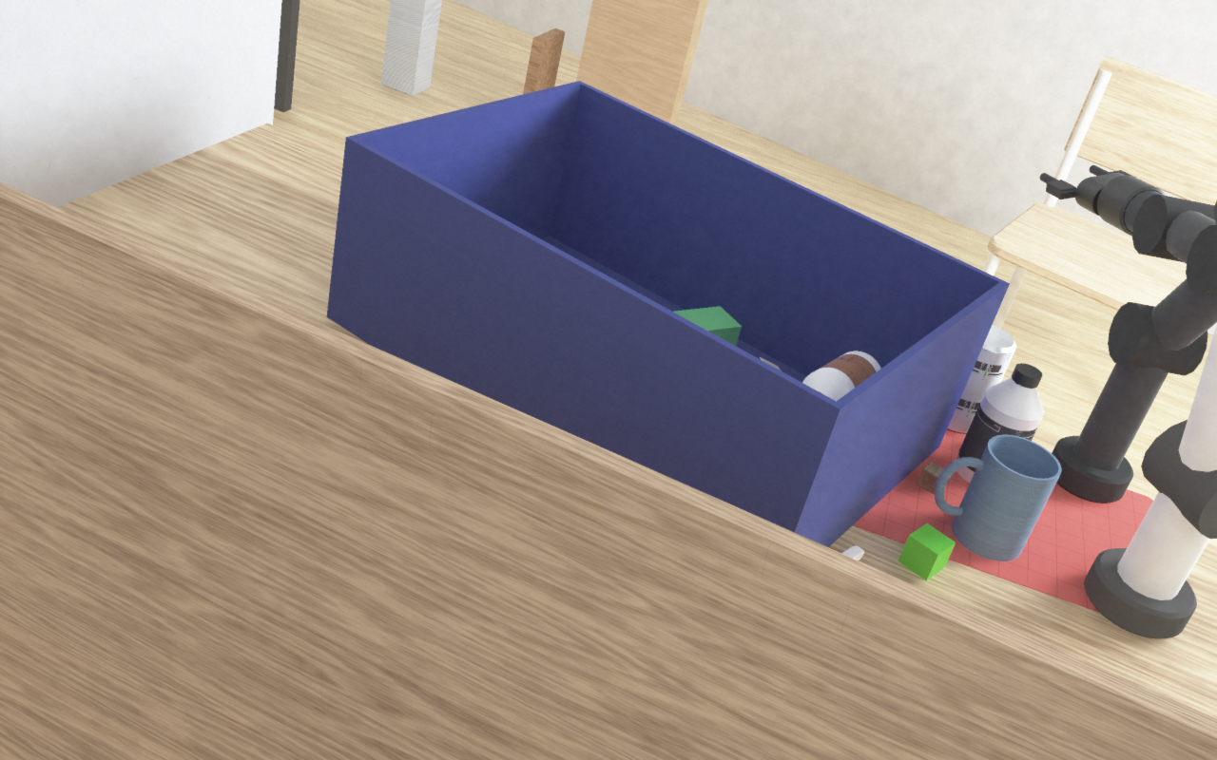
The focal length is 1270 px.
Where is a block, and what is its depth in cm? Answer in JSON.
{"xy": [926, 552], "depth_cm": 125.1}
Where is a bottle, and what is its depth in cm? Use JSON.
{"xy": [1004, 413], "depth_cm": 137.5}
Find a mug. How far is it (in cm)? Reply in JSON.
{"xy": [1000, 496], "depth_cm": 127.6}
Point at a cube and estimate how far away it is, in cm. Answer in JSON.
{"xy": [929, 477], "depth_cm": 138.7}
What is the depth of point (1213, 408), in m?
1.138
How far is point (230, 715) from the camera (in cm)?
124.9
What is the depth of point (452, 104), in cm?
421.4
